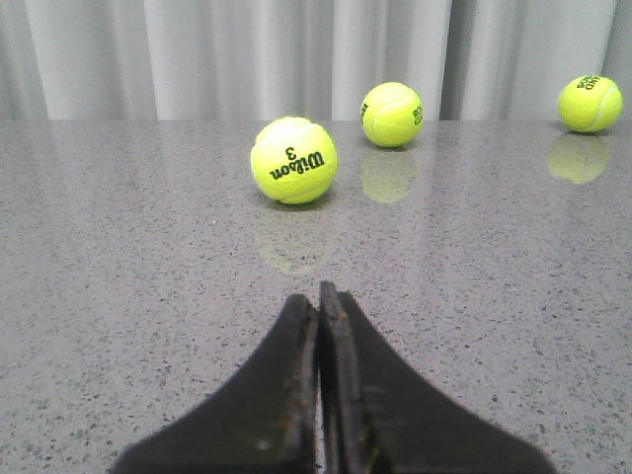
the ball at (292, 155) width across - 6.4 cm
